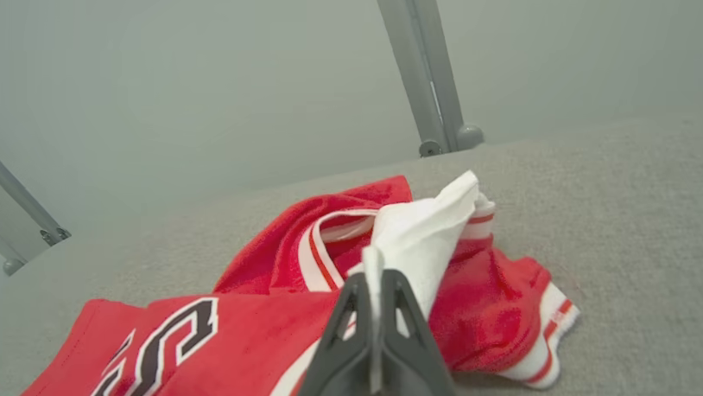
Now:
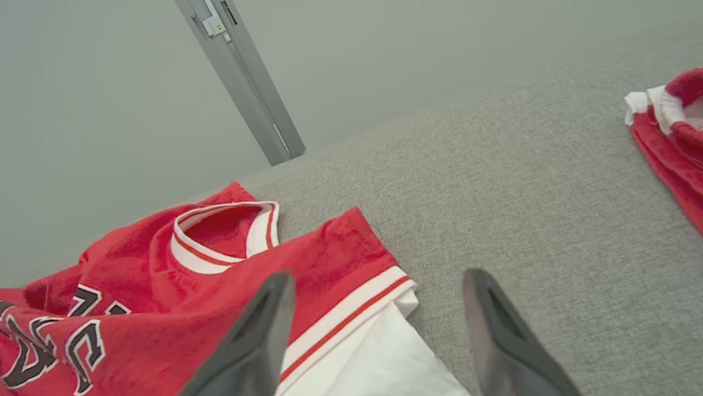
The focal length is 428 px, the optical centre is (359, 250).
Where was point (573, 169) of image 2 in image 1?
out of view
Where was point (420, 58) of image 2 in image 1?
[642, 27]
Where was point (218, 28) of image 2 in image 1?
out of view
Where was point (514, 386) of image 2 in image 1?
on the gripper
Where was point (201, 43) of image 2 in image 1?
out of view
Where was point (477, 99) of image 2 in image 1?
out of view
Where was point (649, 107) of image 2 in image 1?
out of view
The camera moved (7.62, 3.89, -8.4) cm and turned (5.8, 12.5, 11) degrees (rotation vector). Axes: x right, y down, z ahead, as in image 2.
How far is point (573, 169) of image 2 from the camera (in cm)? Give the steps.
Same point in image 1: out of view, so can't triangulate
Estimated depth ≈ 24.4 cm
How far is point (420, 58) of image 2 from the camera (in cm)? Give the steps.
Same point in image 1: (642, 27)
Lens distortion: too large to triangulate
Estimated depth ≈ 68.3 cm
